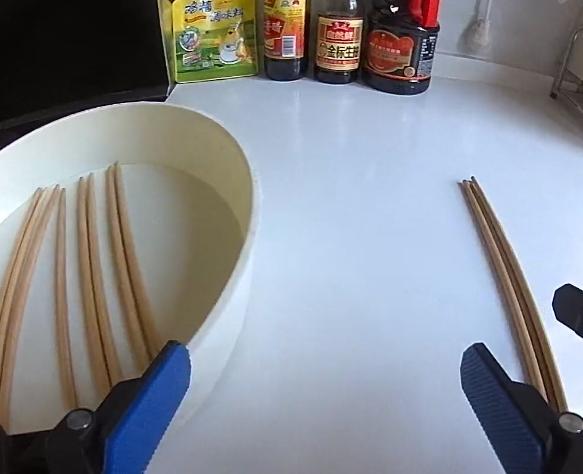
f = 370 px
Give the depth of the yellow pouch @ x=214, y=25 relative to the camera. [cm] It's 46.8cm away.
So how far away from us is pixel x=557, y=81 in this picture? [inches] The camera is 19.6in from pixel x=557, y=81.
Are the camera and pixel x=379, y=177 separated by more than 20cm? Yes
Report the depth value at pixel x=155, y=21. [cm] Estimated at 40.8cm.
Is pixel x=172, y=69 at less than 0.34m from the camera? No
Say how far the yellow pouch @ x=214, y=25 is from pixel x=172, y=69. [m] Close to 0.089m.
